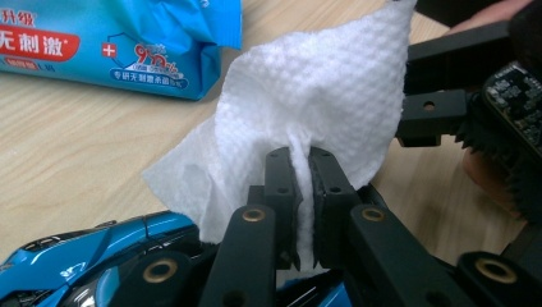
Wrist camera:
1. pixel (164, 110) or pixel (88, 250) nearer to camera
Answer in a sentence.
Pixel (88, 250) is nearer.
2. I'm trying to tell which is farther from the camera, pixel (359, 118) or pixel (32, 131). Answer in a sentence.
It would be pixel (32, 131).
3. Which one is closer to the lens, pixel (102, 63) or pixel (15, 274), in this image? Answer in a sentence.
Pixel (15, 274) is closer to the camera.
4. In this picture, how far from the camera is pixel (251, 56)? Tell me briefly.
Roughly 8.6 cm from the viewpoint.
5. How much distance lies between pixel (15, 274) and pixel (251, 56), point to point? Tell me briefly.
Just about 10.2 cm.
